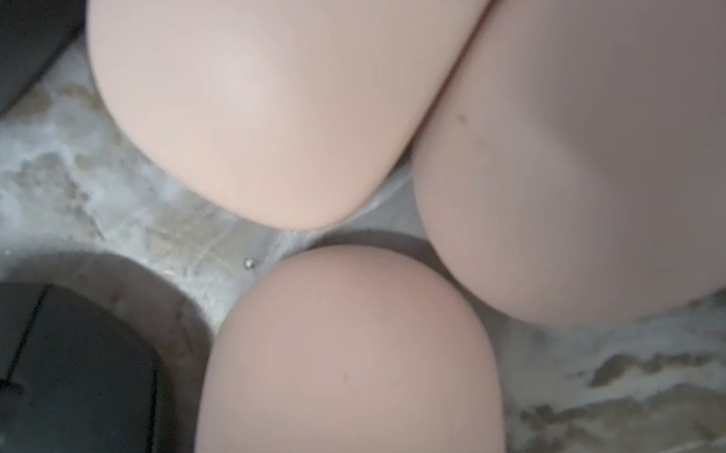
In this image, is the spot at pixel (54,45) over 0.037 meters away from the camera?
yes

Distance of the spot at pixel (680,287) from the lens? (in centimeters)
I'd say 6.7 centimeters.

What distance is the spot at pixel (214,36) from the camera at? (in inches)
Maybe 2.5 inches.

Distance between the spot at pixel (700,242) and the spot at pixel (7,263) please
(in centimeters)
Roughly 12.7 centimeters.

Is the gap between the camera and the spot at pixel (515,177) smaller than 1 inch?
no

